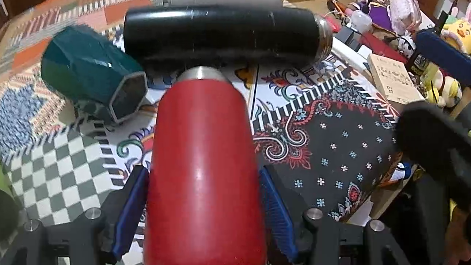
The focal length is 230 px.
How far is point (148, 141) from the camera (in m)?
0.176
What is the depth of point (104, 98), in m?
0.152
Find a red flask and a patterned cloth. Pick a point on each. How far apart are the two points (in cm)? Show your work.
Red flask: pixel (205, 230), depth ≈ 7.8 cm
Patterned cloth: pixel (35, 128), depth ≈ 18.7 cm
Difference in the image plane ≈ 18.2 cm
Depth difference = 18.7 - 7.8 = 10.9 cm
Total distance = √(difference in the image plane² + depth difference²) = √(18.2² + 10.9²) = 21.2 cm
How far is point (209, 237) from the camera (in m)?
0.076
